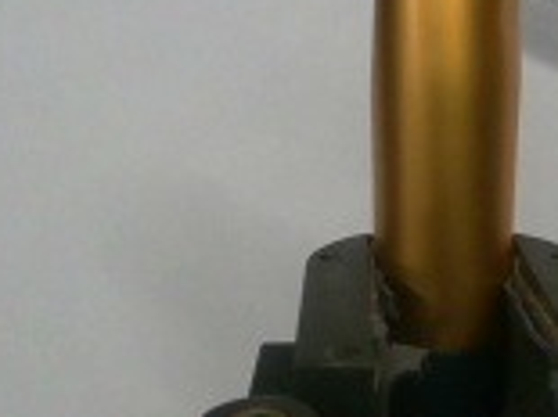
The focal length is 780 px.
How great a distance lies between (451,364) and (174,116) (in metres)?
0.166

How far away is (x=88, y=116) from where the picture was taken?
251 mm

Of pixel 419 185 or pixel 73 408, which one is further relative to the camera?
pixel 73 408

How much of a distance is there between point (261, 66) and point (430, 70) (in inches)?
6.30

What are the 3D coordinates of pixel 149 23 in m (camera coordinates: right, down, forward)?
(-0.041, -0.060, 0.267)

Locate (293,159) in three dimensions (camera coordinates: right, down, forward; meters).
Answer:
(0.005, -0.014, 0.227)

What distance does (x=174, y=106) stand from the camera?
0.808ft

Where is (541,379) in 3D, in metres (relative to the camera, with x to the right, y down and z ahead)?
(0.028, 0.018, 0.079)

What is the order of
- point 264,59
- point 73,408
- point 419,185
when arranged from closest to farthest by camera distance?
point 419,185 → point 73,408 → point 264,59

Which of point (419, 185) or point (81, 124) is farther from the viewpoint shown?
point (81, 124)

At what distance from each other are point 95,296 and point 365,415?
0.152 meters

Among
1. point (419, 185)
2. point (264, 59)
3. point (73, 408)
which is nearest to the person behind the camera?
point (419, 185)

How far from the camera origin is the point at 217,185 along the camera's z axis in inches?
8.96

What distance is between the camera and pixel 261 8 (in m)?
0.261

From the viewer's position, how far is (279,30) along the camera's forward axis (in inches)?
10.00

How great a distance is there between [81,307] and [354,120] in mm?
93

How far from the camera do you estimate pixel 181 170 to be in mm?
233

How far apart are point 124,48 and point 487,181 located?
0.192 m

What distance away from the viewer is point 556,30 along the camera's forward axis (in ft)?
0.759

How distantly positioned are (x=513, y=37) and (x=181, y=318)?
13.5cm

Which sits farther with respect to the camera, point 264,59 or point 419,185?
point 264,59

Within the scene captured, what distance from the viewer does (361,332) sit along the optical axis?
81mm

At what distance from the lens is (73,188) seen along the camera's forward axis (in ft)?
0.779
